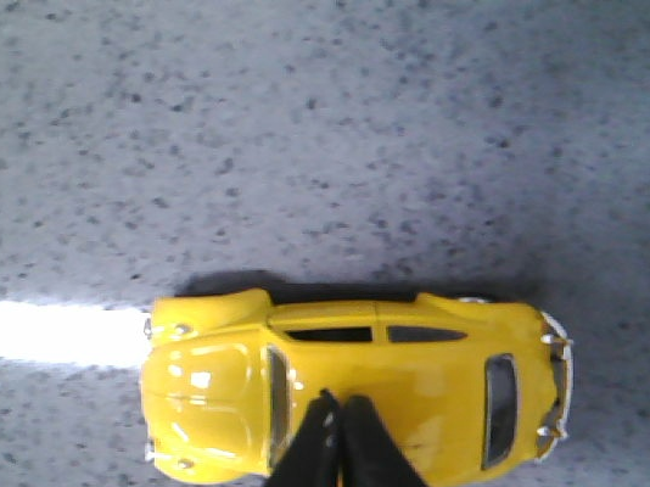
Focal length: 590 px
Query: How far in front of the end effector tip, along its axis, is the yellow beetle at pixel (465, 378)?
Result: 1.8 cm
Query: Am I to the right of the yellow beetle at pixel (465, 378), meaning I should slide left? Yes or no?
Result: no
